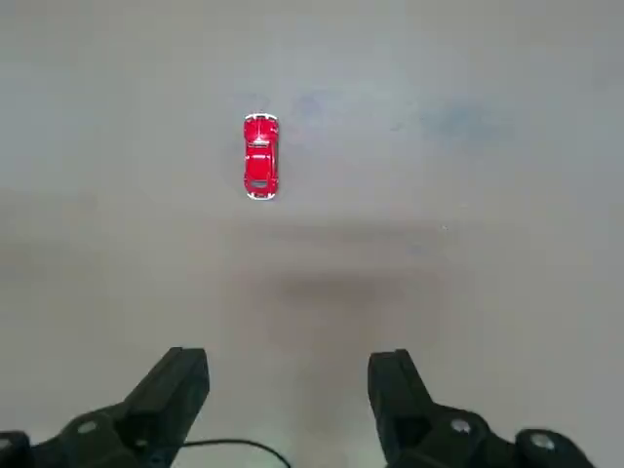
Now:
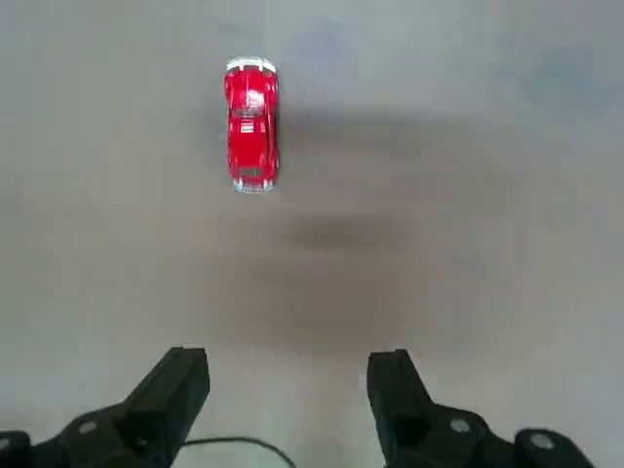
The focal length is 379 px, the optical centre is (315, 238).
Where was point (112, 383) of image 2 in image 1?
[141, 363]
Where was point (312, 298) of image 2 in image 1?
[303, 279]
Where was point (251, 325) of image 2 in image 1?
[256, 303]
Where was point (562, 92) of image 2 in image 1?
[460, 124]
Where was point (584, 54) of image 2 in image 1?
[469, 101]
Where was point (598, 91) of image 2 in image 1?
[482, 123]
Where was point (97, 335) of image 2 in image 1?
[135, 319]
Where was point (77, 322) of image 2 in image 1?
[120, 307]
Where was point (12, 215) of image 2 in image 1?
[84, 220]
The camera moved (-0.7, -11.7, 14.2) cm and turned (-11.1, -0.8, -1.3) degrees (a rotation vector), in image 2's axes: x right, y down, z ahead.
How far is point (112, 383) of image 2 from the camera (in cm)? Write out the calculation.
Same point in image 1: (141, 363)
Lens distortion: small
Without the rotation = (141, 363) rotated by (11.1, 0.8, 1.3) degrees = (153, 281)
Disparity in y = 281 − 383 = -102 px
Pixels from centre = 281 − 238 = 43 px
Depth = (focal length × move down − pixels from centre × move ahead) / disparity = (379 × (-11.7) − 43 × 14.2) / (-102) = (-4434.3 − 610.6) / (-102) = -5044.9 / (-102) = 49.5 cm
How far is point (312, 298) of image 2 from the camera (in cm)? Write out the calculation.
Same point in image 1: (303, 279)
Lens distortion: small
Without the rotation = (303, 279) rotated by (11.1, 0.8, 1.3) degrees = (308, 205)
Disparity in y = 205 − 298 = -93 px
Pixels from centre = 205 − 238 = -33 px
Depth = (focal length × move down − pixels from centre × move ahead) / disparity = (379 × (-11.7) − (-33) × 14.2) / (-93) = (-4434.3 − (-468.6)) / (-93) = -3965.7 / (-93) = 42.6 cm
